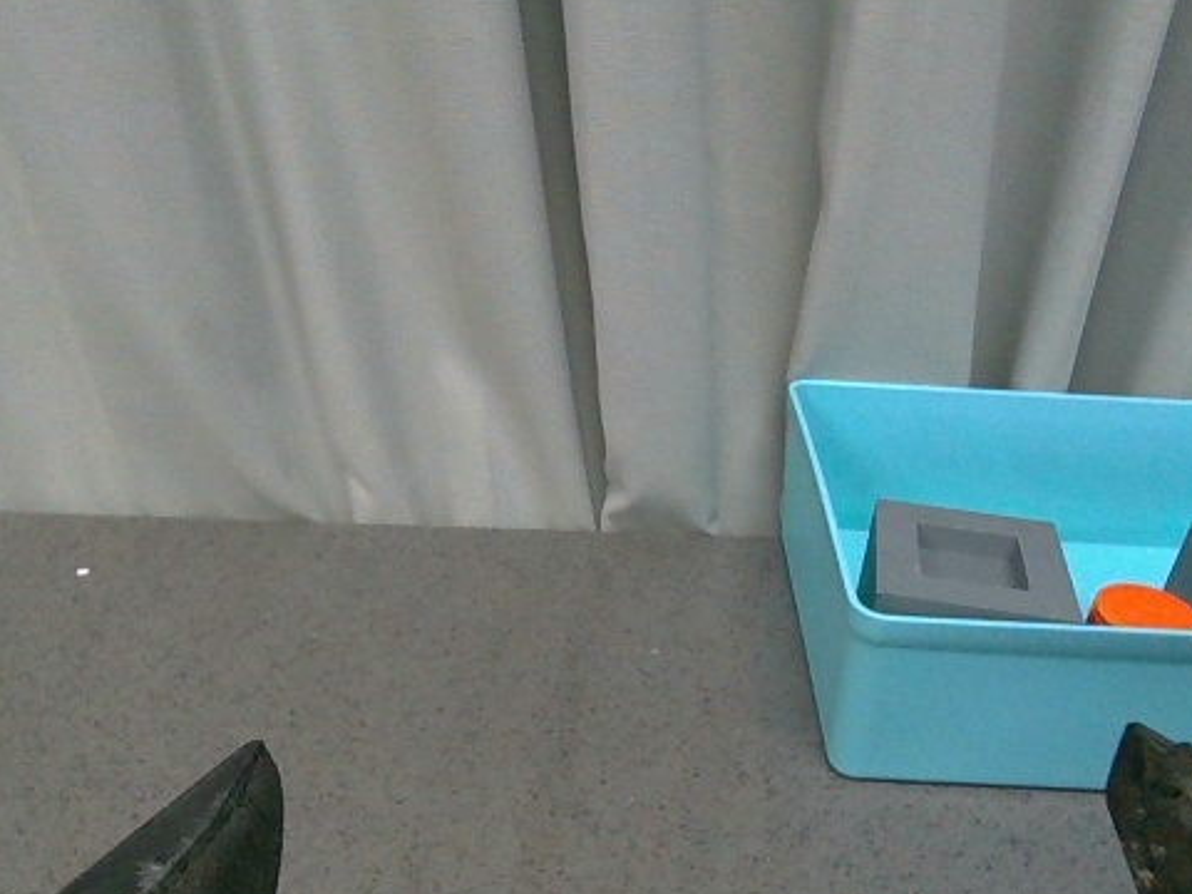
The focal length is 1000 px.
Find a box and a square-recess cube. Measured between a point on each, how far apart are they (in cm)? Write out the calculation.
Box: pixel (925, 699), depth: about 43.0 cm
Square-recess cube: pixel (942, 562), depth: about 48.5 cm
Difference in the image plane: about 6.6 cm
Depth difference = 48.5 - 43.0 = 5.5 cm
Total distance = sqrt(difference in the image plane^2 + depth difference^2) = sqrt(6.6^2 + 5.5^2) = 8.6 cm
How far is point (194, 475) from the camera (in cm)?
63.3
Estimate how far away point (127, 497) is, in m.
0.64
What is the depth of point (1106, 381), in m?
0.61
